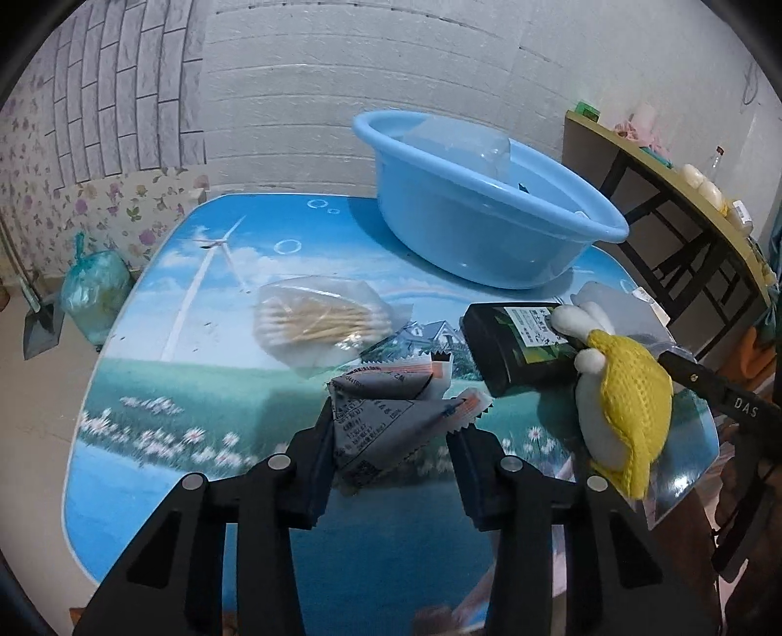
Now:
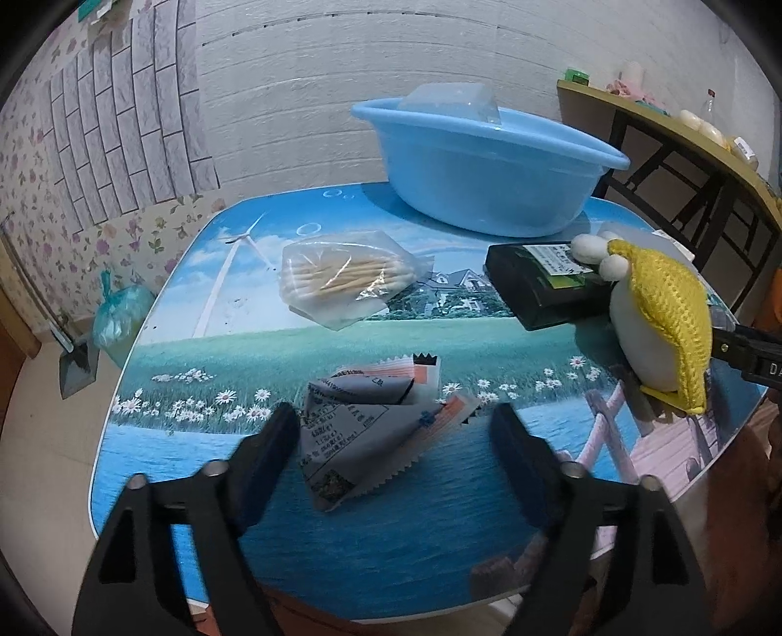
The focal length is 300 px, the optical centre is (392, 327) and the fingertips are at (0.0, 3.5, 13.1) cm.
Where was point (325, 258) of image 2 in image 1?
[302, 306]
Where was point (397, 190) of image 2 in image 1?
[385, 218]
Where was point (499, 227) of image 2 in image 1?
[483, 276]
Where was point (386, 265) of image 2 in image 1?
[363, 318]
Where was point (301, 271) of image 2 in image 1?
[276, 314]
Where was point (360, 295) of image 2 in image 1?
[334, 346]
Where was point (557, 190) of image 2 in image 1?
[549, 250]
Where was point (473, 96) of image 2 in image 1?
[487, 143]
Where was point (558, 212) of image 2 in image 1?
[546, 267]
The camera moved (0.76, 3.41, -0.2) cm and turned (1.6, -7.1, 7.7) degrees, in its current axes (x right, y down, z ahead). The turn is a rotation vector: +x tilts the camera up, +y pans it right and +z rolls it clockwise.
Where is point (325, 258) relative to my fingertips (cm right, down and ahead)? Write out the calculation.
Match in image 1: (302, 306)
Lens distortion: small
With the camera's turn undone = (302, 306) rotated by (-1.6, 7.1, -7.7) degrees = (340, 324)
Disparity in y = 324 − 258 = 66 px
Pixels from centre = 324 − 327 = -3 px
Depth = (focal length × move down − pixels from centre × move ahead) ÷ disparity = (300 × 3.41 − (-3) × (-0.2)) ÷ 66 = (1023 − 0.6) ÷ 66 = 1022.4 ÷ 66 = 15.5 cm
Right of the camera ≈ -3.6 cm
Down from the camera ≈ -3.7 cm
Offset = (right, down, depth) − fingertips = (-3.6, -3.7, 15.5) − (0.0, 3.5, 13.1) = (-3.6, -7.2, 2.4) cm
If I closed now, would that point be between the fingertips? no
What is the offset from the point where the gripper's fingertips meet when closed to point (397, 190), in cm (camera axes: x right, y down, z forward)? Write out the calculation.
Match in image 1: (385, 218)
Lens distortion: too large to triangulate
Estimated depth ≈ 24.5 cm
Right of the camera ≈ 0.4 cm
Down from the camera ≈ -12.0 cm
Offset = (right, down, depth) − fingertips = (0.4, -12.0, 24.5) − (0.0, 3.5, 13.1) = (0.4, -15.5, 11.4) cm
If I closed now, would that point be between the fingertips? no
